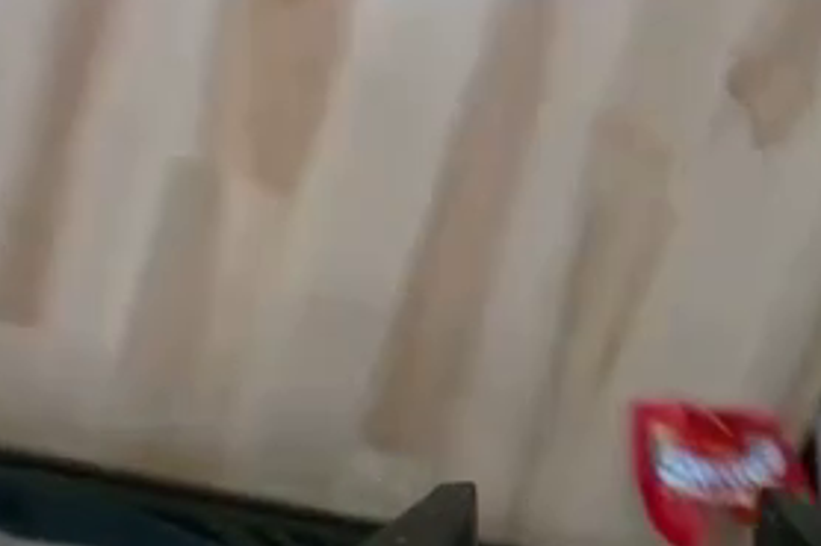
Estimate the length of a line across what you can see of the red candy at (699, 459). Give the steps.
Physical span: about 6.5 cm
Endpoints: (638, 494), (772, 420)
Apparent span = sqrt((772 - 638)^2 + (494 - 420)^2) = 153 px
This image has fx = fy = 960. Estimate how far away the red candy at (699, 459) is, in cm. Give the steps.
Distance from the camera = focal length * physical span / apparent span = 960 * 6.5 / 153 = 40.8 cm
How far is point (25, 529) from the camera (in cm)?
31.9
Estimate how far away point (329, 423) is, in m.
0.36
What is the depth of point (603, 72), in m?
0.34
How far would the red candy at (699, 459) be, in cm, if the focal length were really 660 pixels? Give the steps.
Distance from the camera = focal length * physical span / apparent span = 660 * 6.5 / 153 = 28.0 cm
